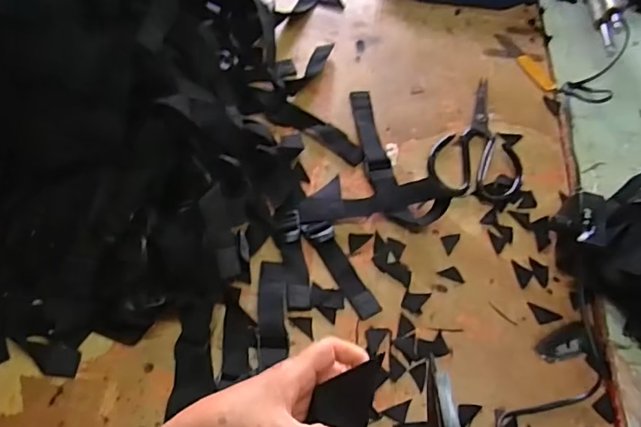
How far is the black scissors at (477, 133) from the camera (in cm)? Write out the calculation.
Edge pixels: (487, 83), (426, 171)
Actual span across the view ≈ 12.7 cm
Apparent span = √((487 - 426)² + (171 - 83)²) = 107 px
Focal length ≈ 510 px
Depth = focal length · actual span / apparent span = 510 · 12.7 / 107 = 60.5 cm
